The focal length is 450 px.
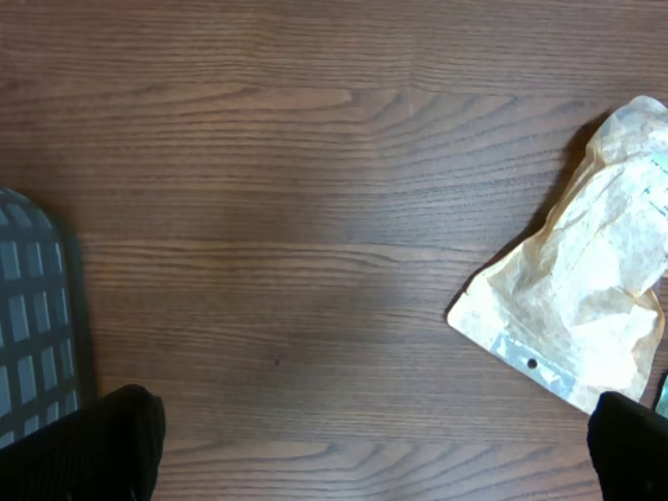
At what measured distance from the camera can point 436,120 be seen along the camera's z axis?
1.167 feet

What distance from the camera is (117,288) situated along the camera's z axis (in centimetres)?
37.5

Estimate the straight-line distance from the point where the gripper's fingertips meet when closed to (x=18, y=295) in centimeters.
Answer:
26.8

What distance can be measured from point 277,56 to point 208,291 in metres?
0.20

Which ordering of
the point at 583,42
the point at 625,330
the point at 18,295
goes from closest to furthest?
1. the point at 18,295
2. the point at 625,330
3. the point at 583,42

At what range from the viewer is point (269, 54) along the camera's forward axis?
36.3cm

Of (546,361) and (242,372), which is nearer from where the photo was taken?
(546,361)

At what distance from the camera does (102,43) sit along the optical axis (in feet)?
1.22

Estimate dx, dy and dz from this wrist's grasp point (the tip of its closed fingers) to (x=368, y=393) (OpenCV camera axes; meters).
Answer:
(0.021, 0.081, 0.270)

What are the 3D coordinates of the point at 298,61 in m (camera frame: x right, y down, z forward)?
(-0.027, -0.150, 0.361)

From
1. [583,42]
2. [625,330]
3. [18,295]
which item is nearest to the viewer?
[18,295]

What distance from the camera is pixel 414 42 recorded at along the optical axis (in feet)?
1.17

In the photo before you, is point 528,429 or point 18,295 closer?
point 18,295

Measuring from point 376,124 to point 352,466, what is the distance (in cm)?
27.8

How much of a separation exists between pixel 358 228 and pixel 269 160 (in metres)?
0.09

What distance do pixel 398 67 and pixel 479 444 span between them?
312mm

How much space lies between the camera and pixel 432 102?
35.6cm

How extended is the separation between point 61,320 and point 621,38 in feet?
1.55

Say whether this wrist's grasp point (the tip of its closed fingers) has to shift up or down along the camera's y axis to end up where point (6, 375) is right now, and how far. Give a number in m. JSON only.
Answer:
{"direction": "down", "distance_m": 0.034}

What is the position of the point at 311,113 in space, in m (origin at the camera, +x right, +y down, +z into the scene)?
(-0.018, -0.109, 0.362)

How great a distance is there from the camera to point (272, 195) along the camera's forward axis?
1.199 ft

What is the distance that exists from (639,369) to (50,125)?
0.49 meters

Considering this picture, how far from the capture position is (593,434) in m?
0.09

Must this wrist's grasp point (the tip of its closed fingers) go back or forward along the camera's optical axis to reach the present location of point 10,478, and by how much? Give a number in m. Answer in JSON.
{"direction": "back", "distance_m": 0.032}

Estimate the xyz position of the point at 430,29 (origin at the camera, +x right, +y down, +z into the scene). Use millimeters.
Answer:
(77, -176, 354)

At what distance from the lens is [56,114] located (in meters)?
0.38
